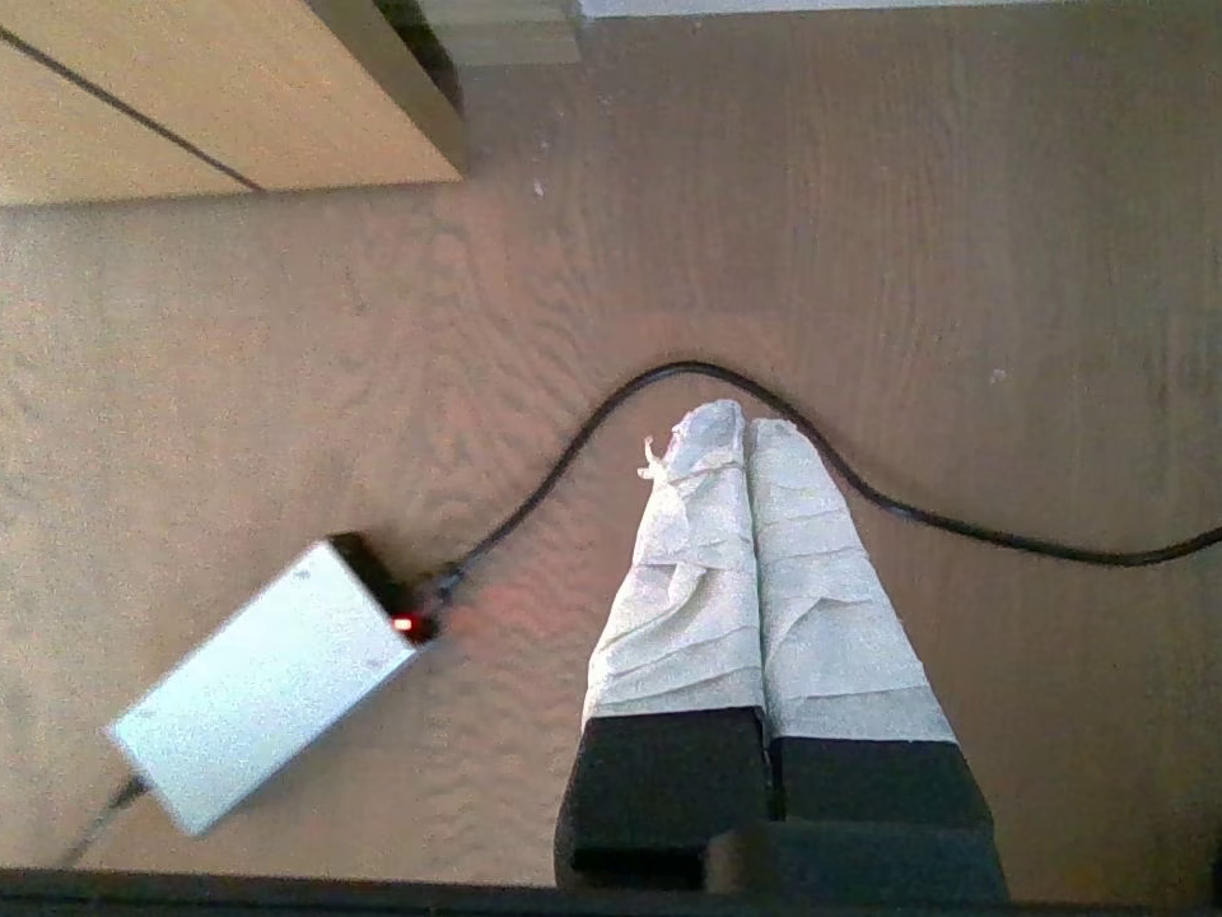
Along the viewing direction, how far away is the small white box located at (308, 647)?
approx. 0.56 m
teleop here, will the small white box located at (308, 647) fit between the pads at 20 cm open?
yes
